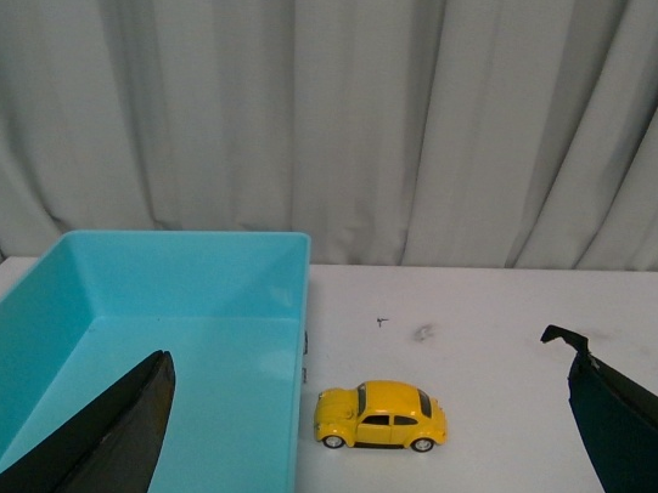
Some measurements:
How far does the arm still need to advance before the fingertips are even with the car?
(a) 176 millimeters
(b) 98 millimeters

a

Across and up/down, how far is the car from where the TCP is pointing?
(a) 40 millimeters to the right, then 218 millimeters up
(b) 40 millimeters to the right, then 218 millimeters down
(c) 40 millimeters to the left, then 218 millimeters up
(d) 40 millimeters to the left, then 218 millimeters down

b

